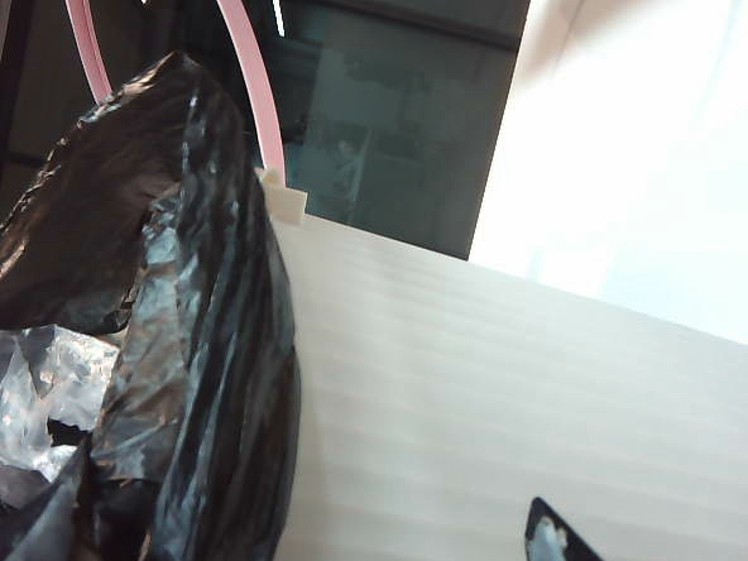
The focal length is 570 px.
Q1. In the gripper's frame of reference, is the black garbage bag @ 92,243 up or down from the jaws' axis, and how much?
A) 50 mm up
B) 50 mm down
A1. B

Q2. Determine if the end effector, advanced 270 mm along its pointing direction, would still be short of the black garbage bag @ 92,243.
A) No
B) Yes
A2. A

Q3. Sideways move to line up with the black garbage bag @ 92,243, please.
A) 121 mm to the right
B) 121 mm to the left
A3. B

